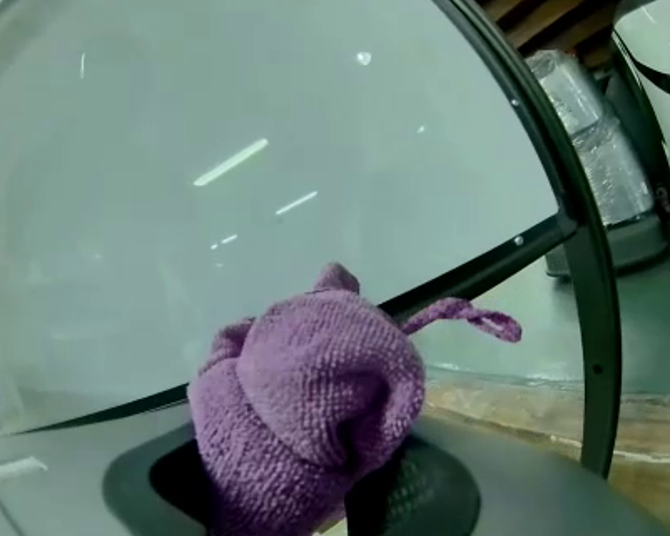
the camera and the point at (96, 91) more than 80 cm apart? Answer yes or no.
Answer:
no
What depth does the camera see the point at (102, 201) at?
Answer:
It's roughly 36.8 cm from the lens.
Estimate depth: the point at (89, 169).
Answer:
36.6 cm.
Along the viewing direction, how far away is the point at (189, 106)?
Answer:
Around 37.6 cm.
Need depth of the point at (156, 59) from the camera.
Answer:
Somewhere near 37.6 cm.
Find the real distance, not the image one, between the point at (96, 91) and the point at (89, 169).
Answer:
approx 22.6 cm
How far would I have to move to get from the point at (156, 59) to the point at (189, 106) in a straight line?
Answer:
Just about 19.8 cm.
